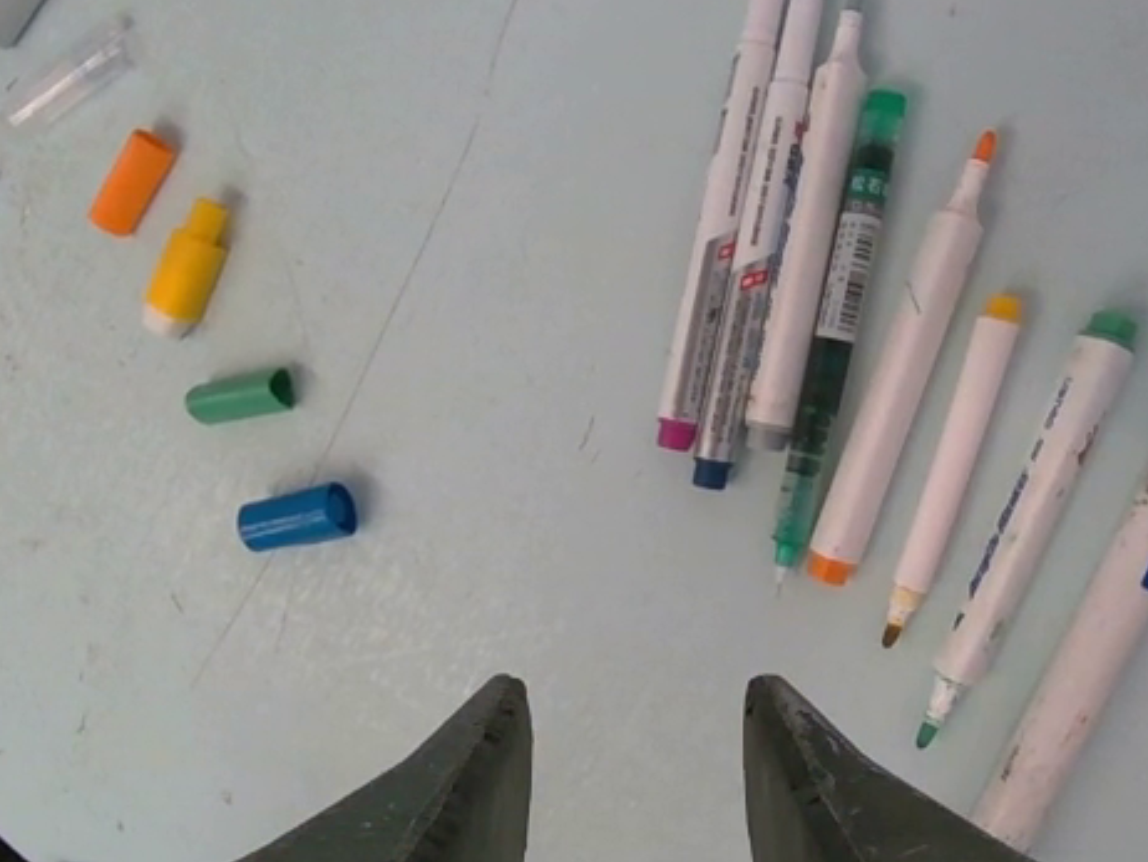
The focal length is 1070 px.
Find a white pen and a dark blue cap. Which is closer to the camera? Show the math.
White pen: pixel (1099, 358), depth ≈ 24.2 cm
Dark blue cap: pixel (301, 520), depth ≈ 30.2 cm
Comparison: 24.2 < 30.2
Closer: white pen
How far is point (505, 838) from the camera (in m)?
0.126
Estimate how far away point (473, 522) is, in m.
0.302
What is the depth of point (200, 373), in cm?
32.1
